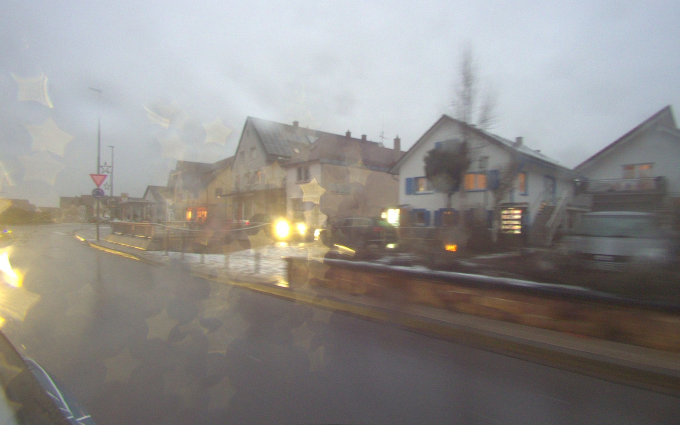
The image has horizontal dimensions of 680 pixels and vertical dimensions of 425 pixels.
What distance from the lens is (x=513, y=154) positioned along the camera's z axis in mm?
19494

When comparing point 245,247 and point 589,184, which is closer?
point 245,247

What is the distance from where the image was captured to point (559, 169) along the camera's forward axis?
2322cm

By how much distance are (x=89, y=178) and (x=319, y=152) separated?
1780 cm

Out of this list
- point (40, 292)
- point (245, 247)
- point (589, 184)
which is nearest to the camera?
point (40, 292)

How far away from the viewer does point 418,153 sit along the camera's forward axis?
24646 mm

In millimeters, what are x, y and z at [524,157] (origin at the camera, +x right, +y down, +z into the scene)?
(10407, -2861, 19342)

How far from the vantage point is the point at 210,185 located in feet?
185

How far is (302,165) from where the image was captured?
32969 mm

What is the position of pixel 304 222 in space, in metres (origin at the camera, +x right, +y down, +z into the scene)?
(-2.76, 0.99, 32.51)

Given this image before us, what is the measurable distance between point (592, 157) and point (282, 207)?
2825cm

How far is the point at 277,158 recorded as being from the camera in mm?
37792

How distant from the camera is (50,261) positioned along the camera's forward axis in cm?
1228

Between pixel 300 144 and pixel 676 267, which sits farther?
pixel 300 144

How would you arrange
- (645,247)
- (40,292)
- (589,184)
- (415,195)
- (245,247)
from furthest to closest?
(589,184), (415,195), (245,247), (40,292), (645,247)

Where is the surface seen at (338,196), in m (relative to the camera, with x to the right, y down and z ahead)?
(0.35, -1.34, 31.86)

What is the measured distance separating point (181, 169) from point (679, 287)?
74.1m

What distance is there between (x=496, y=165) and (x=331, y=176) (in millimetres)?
14489

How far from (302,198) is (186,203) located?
135 ft

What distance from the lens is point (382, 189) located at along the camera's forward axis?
3553cm

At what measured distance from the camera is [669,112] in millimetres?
24827

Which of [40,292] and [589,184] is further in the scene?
[589,184]

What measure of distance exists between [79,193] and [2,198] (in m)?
9.02
